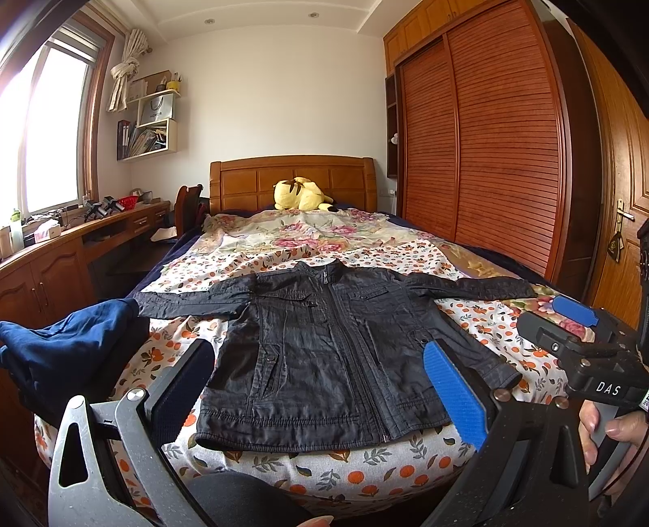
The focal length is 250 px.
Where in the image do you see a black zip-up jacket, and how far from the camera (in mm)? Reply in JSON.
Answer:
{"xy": [325, 349], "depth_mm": 461}

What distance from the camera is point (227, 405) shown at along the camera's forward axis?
0.960 ft

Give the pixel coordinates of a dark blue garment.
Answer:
(69, 349)

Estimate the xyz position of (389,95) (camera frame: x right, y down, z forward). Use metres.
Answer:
(0.659, -1.659, 1.841)

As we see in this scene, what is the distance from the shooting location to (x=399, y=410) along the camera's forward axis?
296 mm

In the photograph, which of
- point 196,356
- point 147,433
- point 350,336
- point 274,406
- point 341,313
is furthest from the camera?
point 341,313

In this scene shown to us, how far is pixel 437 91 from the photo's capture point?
3.746 ft

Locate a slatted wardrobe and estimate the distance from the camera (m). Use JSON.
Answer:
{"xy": [495, 142], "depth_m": 0.818}

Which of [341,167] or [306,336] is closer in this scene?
[306,336]

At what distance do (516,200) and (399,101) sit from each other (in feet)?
4.34

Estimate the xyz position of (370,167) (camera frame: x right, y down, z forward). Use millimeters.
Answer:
(465, -960, 2088)

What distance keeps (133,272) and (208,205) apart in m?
0.96

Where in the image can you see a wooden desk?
(61, 251)

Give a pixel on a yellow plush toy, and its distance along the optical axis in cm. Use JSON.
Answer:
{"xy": [302, 195], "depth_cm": 182.7}

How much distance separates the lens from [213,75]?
157.4 cm

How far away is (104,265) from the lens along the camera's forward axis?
3.558 feet

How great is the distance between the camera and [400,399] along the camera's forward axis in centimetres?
31.3

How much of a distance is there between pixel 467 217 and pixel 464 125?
0.52 m

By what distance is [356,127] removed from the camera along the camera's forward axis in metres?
1.99

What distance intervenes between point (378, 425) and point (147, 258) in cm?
151.0

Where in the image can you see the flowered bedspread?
(308, 239)

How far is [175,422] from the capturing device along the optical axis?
0.07 metres

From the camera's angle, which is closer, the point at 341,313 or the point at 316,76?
the point at 341,313
